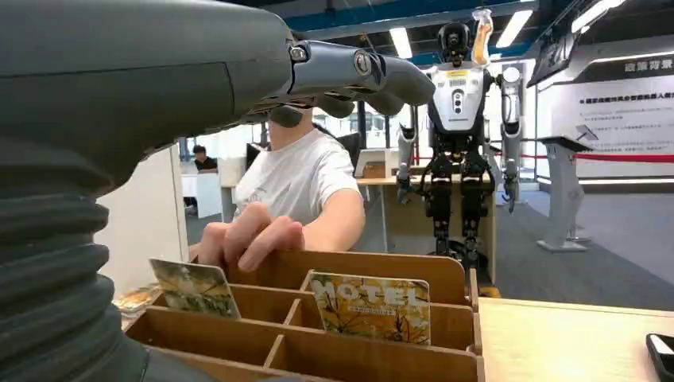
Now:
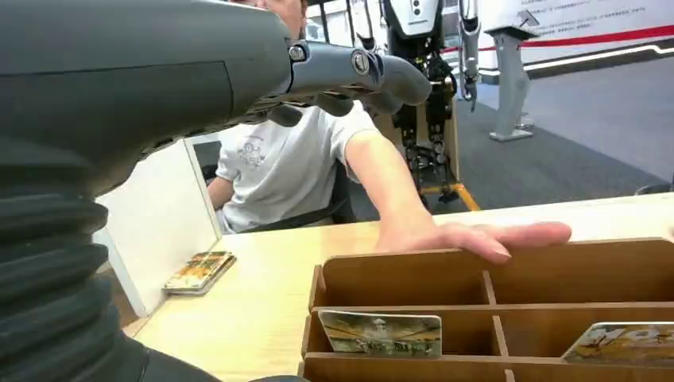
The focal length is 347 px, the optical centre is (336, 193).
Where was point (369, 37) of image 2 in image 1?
[411, 128]
